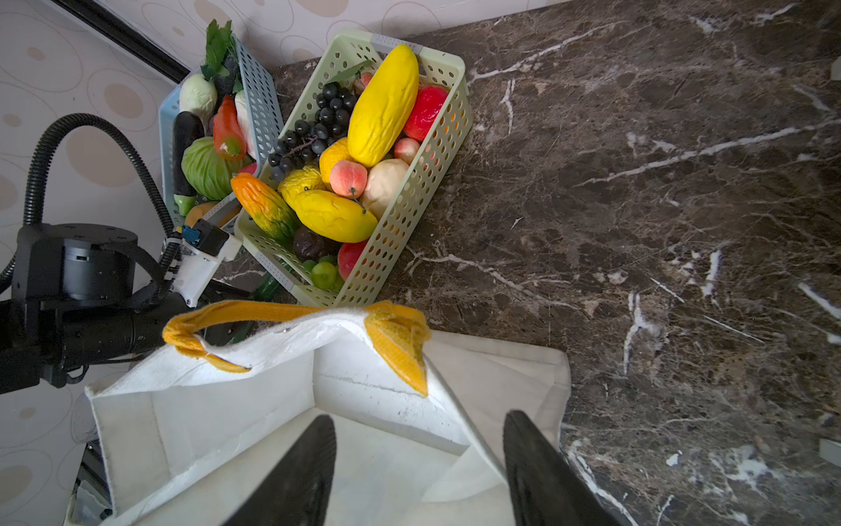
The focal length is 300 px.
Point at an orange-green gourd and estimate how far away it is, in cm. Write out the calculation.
Location: (263, 204)
Endpoints: (253, 219), (279, 194)
Span in the image = √((279 − 253)² + (219 − 194)²) = 36 px
True span ≈ 4.5 cm
Depth = focal length × true span / span in the image = 300 × 4.5 / 36 = 37.5 cm
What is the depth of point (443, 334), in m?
0.336
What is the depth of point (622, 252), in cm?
28.7
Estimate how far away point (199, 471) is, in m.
0.237
